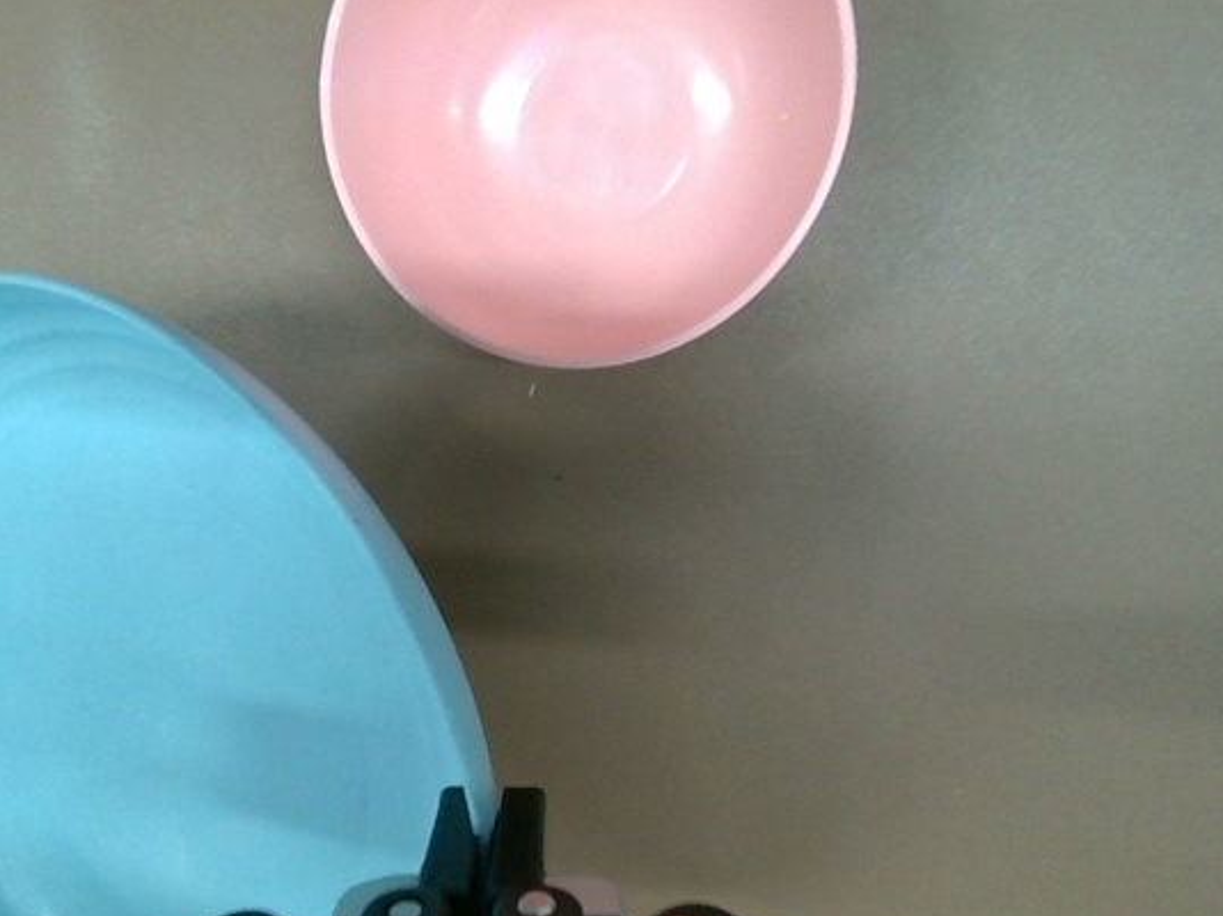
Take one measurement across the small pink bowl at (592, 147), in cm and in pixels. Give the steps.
True span: about 13.2 cm
Opposite edges: (328, 161), (841, 161)
Span in the image = 841 - 328 = 513 px
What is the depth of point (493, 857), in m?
0.135
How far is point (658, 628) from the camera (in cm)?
30.7
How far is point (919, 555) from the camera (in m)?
0.284
